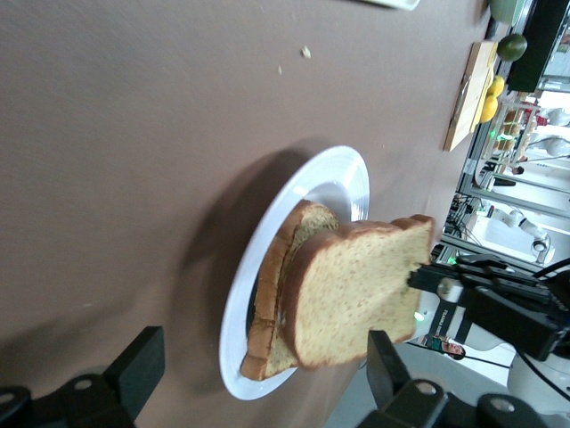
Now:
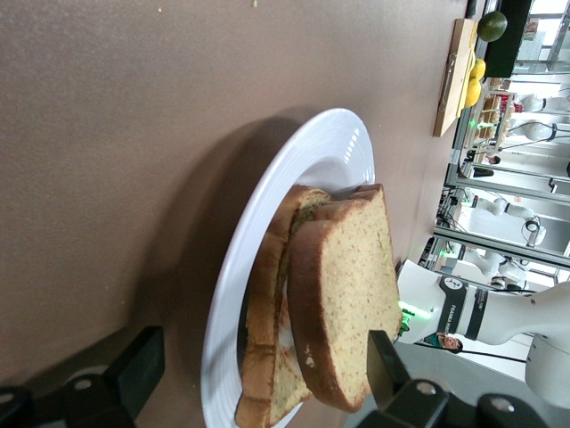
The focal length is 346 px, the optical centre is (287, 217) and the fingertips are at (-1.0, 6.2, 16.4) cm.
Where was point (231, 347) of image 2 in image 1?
[242, 317]
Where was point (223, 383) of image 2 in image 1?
[235, 343]
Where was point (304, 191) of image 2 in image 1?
[307, 205]
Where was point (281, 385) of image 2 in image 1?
[276, 350]
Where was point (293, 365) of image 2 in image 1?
[286, 338]
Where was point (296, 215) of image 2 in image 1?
[298, 224]
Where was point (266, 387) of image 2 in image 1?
[265, 350]
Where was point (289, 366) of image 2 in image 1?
[283, 337]
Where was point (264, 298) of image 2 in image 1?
[269, 284]
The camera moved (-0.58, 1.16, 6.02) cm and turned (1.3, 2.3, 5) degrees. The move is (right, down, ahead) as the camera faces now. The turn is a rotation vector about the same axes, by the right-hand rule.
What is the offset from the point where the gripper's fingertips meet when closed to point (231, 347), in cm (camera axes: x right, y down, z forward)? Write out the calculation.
In image 1: (242, 317)
Lens distortion: small
Corrected for the turn = (242, 317) rotated by (-1.3, -2.3, -5) degrees = (237, 330)
Parallax in y = 330 - 347 = -17 px
Pixels from centre = 330 - 217 = 113 px
Depth = (focal length * move down - pixels from centre * move ahead) / parallax = (346 * 1.16 - 113 * 6.02) / (-17) = (401.36 - 680.26) / (-17) = -278.9 / (-17) = 16.4 cm
Right of the camera = (x - centre x) * depth / focal length = (231 - 287) * 16.4 / 346 = -2.7 cm
Down from the camera = (y - centre y) * depth / focal length = (347 - 217) * 16.4 / 346 = 6.2 cm
From the fingertips = (right, down, depth) - fingertips = (-2.7, 6.2, 16.4) - (-1.0, 6.2, 16.4) = (-1.7, 0.0, 0.0) cm
Between the fingers? yes
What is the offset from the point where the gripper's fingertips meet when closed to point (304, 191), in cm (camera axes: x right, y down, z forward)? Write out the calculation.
In image 1: (307, 205)
Lens distortion: small
Corrected for the turn = (307, 205) rotated by (-1.3, -2.3, -5) degrees = (292, 212)
Parallax in y = 212 - 191 = 21 px
Pixels from centre = 212 - 217 = -5 px
Depth = (focal length * move down - pixels from centre * move ahead) / parallax = (346 * 1.16 - (-5) * 6.02) / 21 = (401.36 - (-30.1)) / 21 = 431.46 / 21 = 20.5 cm
Right of the camera = (x - centre x) * depth / focal length = (304 - 287) * 20.5 / 346 = 1.0 cm
Down from the camera = (y - centre y) * depth / focal length = (191 - 217) * 20.5 / 346 = -1.5 cm
From the fingertips = (right, down, depth) - fingertips = (1.0, -1.5, 20.5) - (-1.0, 6.2, 16.4) = (2.0, -7.7, 4.1) cm
Between the fingers? no
